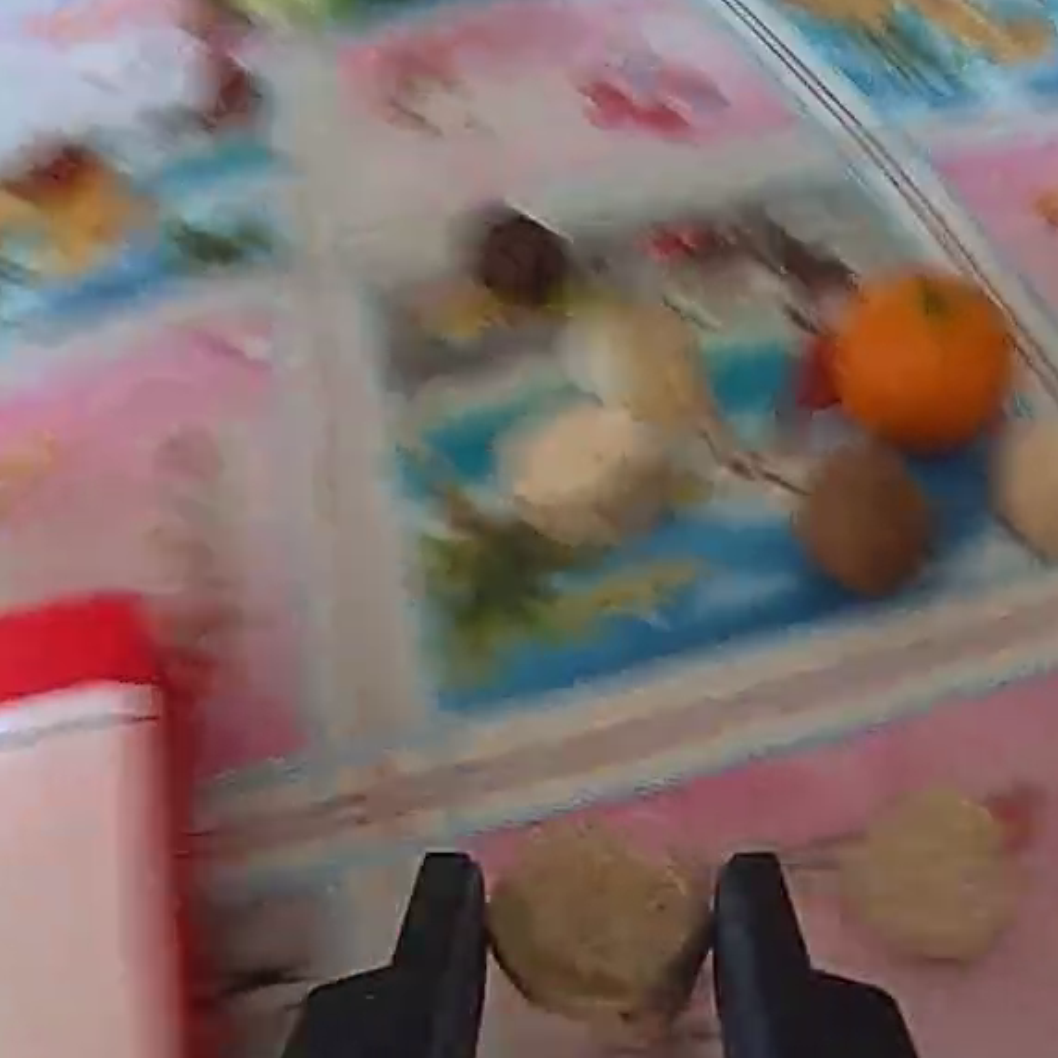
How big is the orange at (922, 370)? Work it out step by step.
Real size ≈ 3.2 cm
Endpoints: (922, 272), (922, 452)
Size in pixels = 452 − 272 = 180 px
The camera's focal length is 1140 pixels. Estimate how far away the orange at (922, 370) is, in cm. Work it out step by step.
Distance = focal length × real size ÷ size in pixels = 1140 × 3.2 ÷ 180 = 20.3 cm
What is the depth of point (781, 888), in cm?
11.0
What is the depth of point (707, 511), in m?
0.21
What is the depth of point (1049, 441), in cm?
19.0
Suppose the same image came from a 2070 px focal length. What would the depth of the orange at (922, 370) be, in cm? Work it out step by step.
Distance = focal length × real size ÷ size in pixels = 2070 × 3.2 ÷ 180 = 36.8 cm
